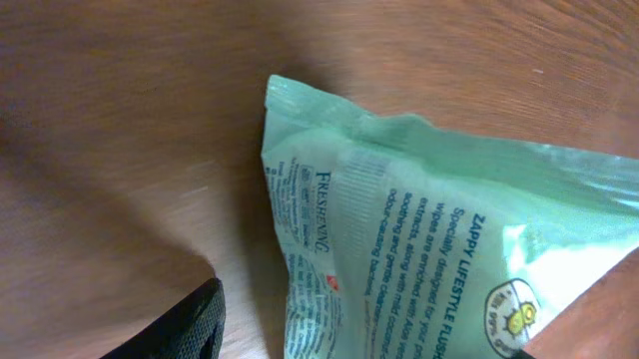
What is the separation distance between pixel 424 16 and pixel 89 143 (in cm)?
10.5

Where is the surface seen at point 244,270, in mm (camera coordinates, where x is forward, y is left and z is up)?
(100, 22, -28)

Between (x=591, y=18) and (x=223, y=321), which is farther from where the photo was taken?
(x=591, y=18)

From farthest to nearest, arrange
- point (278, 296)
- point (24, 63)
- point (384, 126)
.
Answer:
point (278, 296)
point (384, 126)
point (24, 63)

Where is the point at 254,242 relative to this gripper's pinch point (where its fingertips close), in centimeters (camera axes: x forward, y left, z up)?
(0.4, 1.9, 1.5)

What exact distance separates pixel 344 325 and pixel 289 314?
3.3 cm

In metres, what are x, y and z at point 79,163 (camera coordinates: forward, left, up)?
(0.071, 0.052, 0.003)

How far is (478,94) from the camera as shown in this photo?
132mm

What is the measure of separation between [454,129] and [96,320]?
0.135 meters

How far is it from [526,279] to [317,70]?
0.235 ft

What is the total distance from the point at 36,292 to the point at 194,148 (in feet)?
0.158

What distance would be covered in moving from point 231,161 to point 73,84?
0.038 meters

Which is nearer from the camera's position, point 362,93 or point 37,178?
point 37,178

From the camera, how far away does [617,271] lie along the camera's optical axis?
305mm

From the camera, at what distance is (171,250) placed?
87 millimetres

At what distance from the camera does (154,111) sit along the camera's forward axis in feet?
0.248

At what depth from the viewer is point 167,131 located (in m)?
0.078

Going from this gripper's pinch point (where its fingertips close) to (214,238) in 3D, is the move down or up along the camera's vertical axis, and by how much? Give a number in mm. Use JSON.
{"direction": "up", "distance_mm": 18}

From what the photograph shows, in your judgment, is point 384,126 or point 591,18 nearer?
point 384,126

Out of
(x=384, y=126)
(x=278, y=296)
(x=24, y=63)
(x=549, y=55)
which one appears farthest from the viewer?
(x=549, y=55)

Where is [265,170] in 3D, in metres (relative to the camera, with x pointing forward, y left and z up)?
(0.089, 0.014, 0.002)

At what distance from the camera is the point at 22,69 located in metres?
0.062

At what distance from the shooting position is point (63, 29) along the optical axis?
64mm

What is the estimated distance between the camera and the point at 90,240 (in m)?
0.076

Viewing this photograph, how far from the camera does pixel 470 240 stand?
2.16 inches

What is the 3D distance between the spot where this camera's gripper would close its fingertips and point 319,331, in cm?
1.1

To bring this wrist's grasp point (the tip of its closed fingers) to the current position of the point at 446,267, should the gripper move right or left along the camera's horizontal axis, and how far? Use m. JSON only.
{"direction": "right", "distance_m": 0.023}
